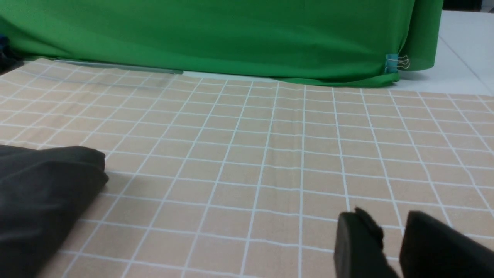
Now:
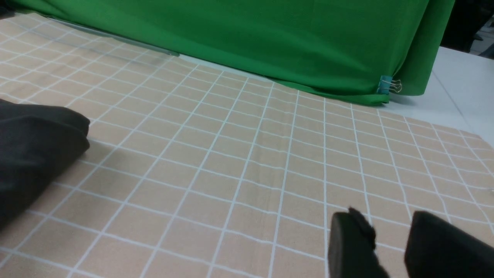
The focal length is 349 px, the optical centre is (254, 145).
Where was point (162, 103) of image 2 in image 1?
[172, 123]
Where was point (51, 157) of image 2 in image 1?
[73, 197]
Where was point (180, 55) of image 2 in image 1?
[184, 72]
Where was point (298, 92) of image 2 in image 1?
[304, 86]
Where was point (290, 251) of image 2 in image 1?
[317, 250]
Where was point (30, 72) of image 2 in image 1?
[45, 116]
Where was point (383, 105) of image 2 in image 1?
[394, 83]
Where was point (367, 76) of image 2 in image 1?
[372, 58]
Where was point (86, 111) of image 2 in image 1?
[101, 144]
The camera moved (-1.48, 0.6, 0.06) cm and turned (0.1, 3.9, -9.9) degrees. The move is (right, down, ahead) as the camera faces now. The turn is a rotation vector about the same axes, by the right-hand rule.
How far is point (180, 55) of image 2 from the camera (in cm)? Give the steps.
Same point in image 1: (184, 72)
Lens distortion: small
Corrected for the turn = (184, 72) rotated by (-0.1, -3.9, 9.9) degrees = (173, 58)
Parallax in x = 173 - 180 = -7 px, too small to triangulate
Estimated depth ≈ 64.6 cm
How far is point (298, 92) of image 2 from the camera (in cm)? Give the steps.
Same point in image 1: (304, 86)
Lens distortion: small
Corrected for the turn = (304, 86) rotated by (-0.1, -3.9, 9.9) degrees = (289, 94)
Parallax in x = 289 - 298 = -9 px, too small to triangulate
Estimated depth ≈ 61.0 cm
